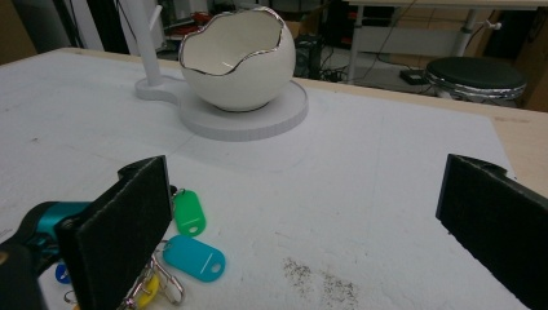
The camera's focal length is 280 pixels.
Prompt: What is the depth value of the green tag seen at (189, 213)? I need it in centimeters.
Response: The camera is 22 centimeters from the green tag seen at (189, 213).

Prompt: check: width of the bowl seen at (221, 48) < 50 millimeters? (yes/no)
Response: no

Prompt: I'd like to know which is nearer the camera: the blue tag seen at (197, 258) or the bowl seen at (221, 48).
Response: The blue tag is closest.

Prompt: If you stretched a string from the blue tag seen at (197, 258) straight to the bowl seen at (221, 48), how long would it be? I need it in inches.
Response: About 11 inches apart.

